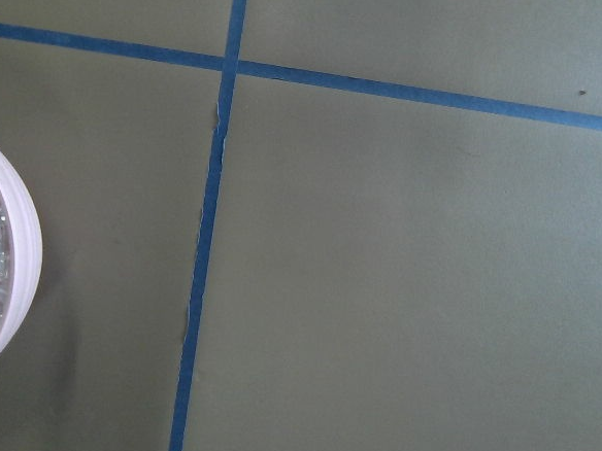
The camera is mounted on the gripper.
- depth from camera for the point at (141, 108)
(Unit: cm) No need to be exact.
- I'd say 34 cm.
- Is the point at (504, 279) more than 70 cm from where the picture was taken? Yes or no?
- no
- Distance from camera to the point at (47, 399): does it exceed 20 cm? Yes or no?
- yes
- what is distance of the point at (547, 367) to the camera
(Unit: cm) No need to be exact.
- It's 36 cm away.
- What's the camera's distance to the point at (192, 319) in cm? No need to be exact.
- Its depth is about 35 cm.
